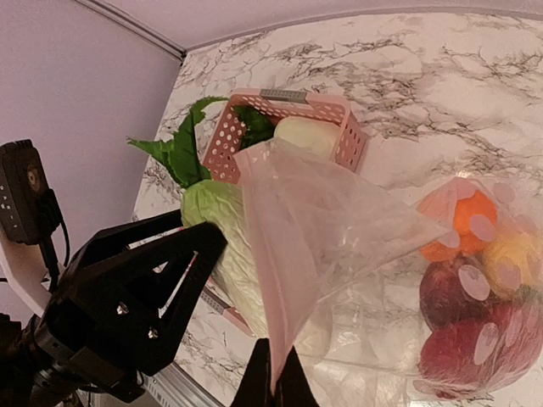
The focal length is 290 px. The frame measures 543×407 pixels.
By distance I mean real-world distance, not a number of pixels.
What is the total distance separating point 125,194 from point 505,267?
0.83m

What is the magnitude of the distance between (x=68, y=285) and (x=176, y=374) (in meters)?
0.49

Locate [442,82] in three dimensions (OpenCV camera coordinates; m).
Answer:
(0.233, -0.155, 0.313)

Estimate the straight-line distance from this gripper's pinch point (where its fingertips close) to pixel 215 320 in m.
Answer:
0.41

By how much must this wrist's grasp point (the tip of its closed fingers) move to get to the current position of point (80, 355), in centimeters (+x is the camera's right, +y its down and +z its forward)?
(-8.9, 2.2, 1.3)

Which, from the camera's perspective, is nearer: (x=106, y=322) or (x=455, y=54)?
(x=106, y=322)

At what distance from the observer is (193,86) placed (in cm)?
65.4

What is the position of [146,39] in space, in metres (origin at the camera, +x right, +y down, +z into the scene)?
(-0.333, -0.456, 0.693)

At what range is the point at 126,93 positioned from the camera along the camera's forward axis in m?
0.70

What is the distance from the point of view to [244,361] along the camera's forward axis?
1.348 feet

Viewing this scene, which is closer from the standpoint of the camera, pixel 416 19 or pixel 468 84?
pixel 468 84

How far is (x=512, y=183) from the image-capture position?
0.802 ft

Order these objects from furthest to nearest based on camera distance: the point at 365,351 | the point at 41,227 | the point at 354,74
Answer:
the point at 354,74 → the point at 365,351 → the point at 41,227

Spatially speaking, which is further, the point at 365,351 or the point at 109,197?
the point at 109,197

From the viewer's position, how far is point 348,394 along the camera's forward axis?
0.28 metres

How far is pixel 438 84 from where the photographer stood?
316 millimetres

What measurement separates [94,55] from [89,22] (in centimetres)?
9.5

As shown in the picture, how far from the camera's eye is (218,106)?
57.5 cm

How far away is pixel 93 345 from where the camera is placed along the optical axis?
0.11 meters

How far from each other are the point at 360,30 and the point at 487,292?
0.41 meters

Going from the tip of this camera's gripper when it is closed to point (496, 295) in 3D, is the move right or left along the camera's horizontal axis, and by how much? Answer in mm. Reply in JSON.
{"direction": "right", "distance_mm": 202}

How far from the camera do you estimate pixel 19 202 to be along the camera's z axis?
10.7 cm

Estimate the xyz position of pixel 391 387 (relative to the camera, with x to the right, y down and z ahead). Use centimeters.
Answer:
(14.1, 20.7, 25.8)

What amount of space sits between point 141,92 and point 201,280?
74.6 centimetres

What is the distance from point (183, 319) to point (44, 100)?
69.6 centimetres

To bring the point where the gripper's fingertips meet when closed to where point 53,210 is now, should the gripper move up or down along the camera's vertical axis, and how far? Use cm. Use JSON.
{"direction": "up", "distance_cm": 4.6}

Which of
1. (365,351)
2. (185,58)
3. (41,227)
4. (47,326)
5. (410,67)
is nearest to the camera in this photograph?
(47,326)
